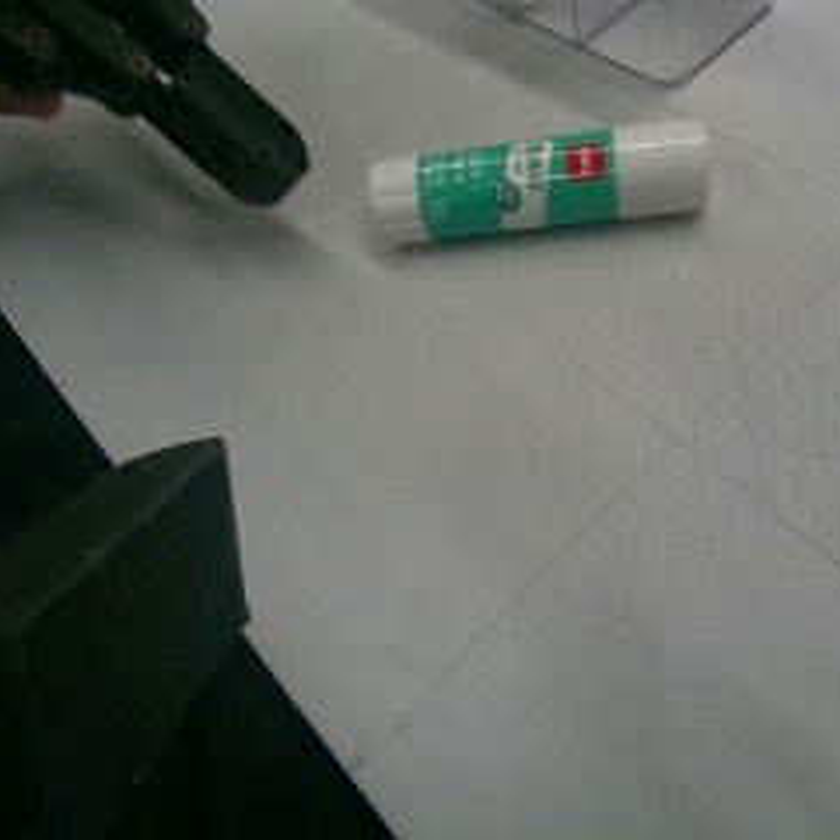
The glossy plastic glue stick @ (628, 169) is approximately 2.3 centimeters in width.
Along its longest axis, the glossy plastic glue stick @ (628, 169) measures 9.5 centimeters.
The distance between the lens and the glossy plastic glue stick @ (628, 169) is 20.9 centimeters.
